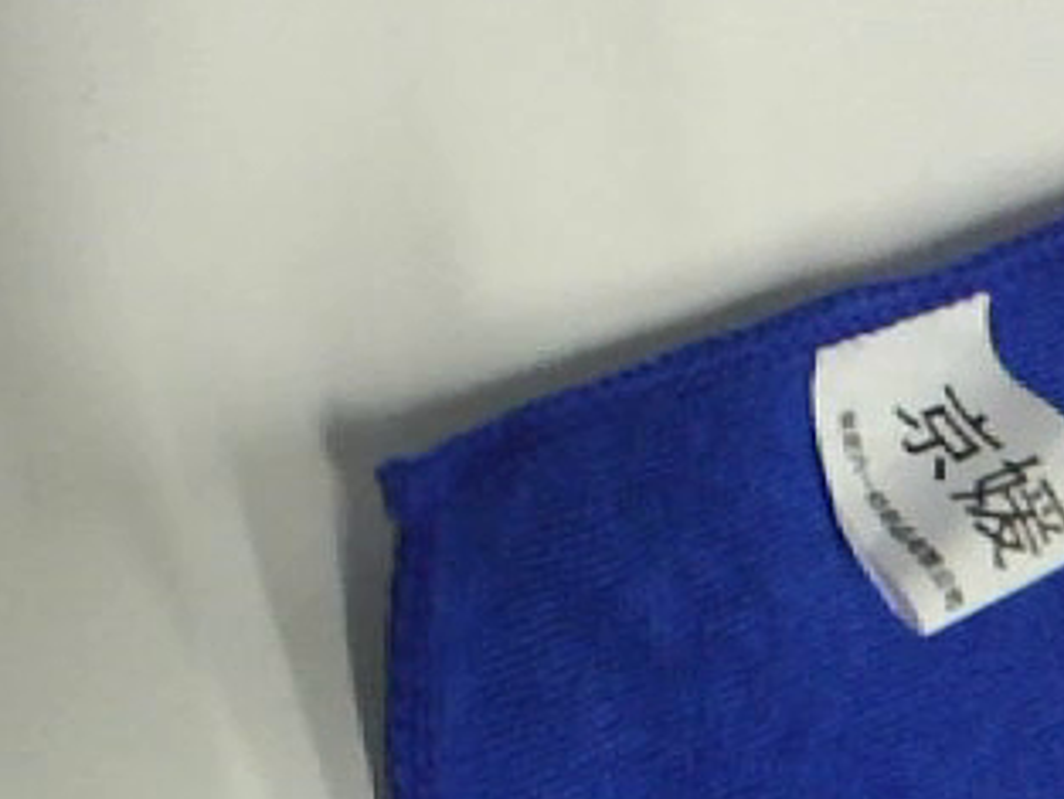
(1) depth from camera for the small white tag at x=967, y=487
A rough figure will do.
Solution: The depth is 18 centimetres.
